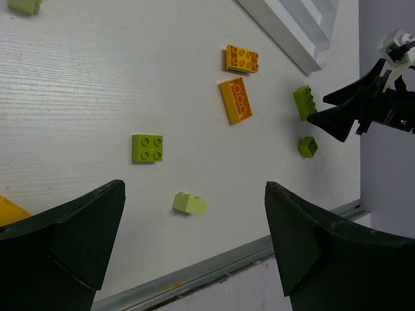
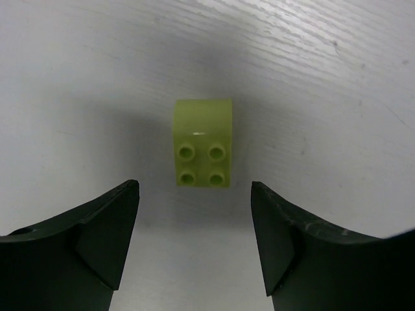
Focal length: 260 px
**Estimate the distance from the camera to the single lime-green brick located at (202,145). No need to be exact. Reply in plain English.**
Roughly 0.13 metres from the viewpoint.

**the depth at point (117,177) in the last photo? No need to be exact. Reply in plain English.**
Somewhere near 0.17 metres.

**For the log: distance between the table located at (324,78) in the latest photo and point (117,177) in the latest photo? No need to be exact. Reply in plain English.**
I'd say 0.14 metres.

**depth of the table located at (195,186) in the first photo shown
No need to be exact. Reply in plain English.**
The camera is 0.36 metres from the table located at (195,186) in the first photo shown.

